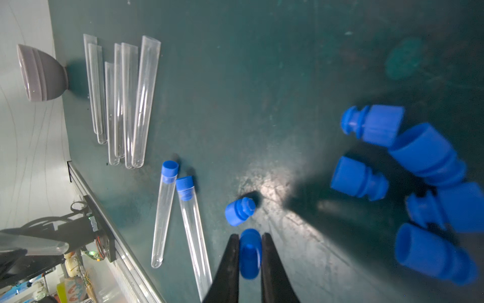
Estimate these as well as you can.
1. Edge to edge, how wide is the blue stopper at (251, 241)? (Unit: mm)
10 millimeters.
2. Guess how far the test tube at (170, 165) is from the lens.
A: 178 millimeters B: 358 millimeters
A
